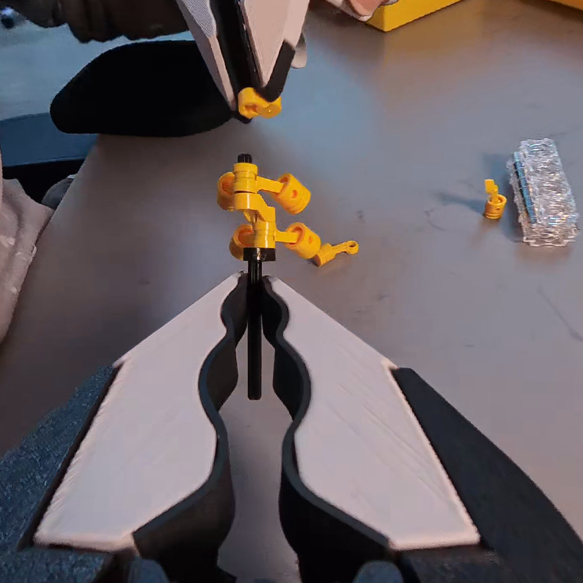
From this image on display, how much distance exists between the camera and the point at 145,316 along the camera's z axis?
0.803ft

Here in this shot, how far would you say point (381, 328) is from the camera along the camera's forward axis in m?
0.224

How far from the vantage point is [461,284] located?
0.236m

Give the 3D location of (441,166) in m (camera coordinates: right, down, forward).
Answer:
(0.091, -0.075, 0.300)

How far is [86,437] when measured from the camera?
75mm

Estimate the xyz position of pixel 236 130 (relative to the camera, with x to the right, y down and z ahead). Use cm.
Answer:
(-4.6, -12.1, 36.1)

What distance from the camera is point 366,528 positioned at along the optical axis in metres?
0.064

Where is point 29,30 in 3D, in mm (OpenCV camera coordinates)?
(-1471, -1422, 2548)

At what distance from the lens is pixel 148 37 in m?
0.367

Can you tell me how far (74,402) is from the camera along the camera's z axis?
0.272ft

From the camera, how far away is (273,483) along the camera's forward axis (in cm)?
17.8

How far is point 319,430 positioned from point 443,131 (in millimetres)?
292

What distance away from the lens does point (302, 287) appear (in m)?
0.247

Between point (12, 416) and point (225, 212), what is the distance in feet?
0.557
